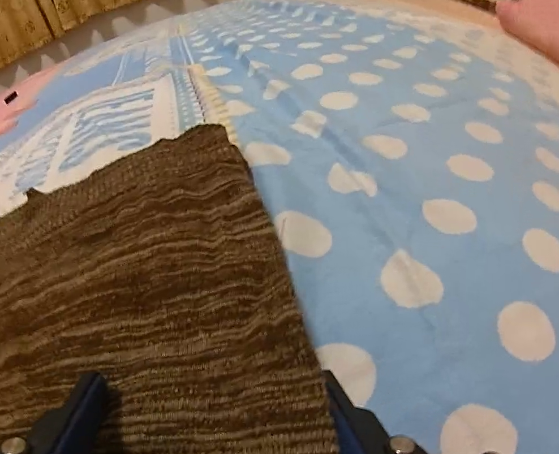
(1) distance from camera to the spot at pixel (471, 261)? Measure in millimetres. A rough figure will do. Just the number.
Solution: 141
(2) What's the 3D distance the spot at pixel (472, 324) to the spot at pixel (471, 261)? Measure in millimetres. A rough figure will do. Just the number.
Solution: 33
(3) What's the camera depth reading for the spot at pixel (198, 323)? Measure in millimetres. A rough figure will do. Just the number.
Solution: 113
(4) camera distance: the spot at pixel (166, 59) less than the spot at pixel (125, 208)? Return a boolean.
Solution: false
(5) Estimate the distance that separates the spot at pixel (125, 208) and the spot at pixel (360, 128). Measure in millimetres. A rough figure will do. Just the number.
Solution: 159
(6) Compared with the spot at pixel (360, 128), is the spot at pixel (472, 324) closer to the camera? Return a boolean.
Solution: true
